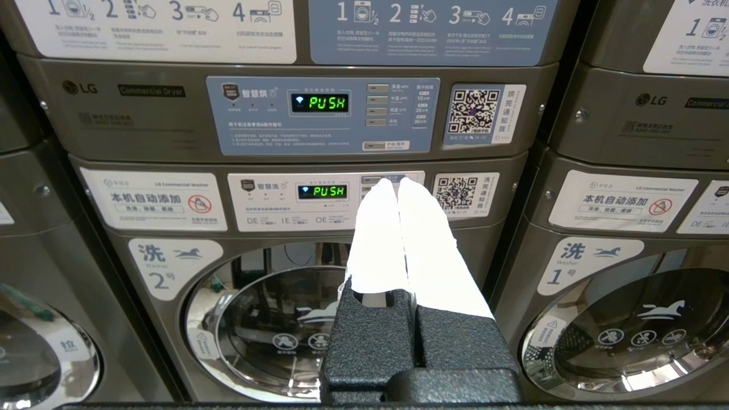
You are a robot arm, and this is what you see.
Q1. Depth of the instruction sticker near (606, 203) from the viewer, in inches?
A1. 22.9 inches from the camera.

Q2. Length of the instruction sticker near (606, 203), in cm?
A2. I make the instruction sticker near (606, 203) about 19.6 centimeters.

